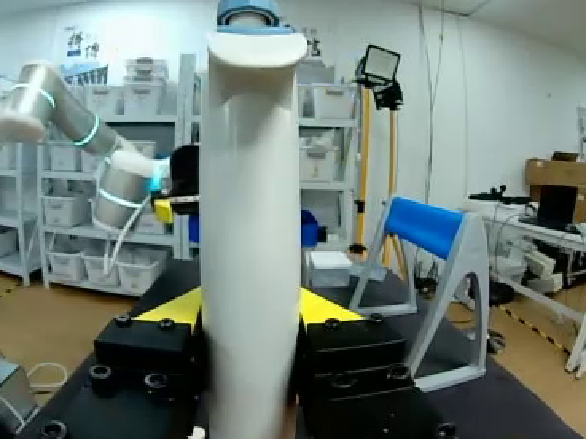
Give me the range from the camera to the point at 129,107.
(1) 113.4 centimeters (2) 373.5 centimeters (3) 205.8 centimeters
(3) 205.8 centimeters
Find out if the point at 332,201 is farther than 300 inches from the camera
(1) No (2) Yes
(1) No
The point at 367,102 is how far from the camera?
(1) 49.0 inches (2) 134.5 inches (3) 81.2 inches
(3) 81.2 inches
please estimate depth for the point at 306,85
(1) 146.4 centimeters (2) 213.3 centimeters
(2) 213.3 centimeters
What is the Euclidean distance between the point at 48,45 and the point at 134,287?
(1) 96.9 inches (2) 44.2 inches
(1) 96.9 inches
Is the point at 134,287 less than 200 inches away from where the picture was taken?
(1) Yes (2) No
(1) Yes
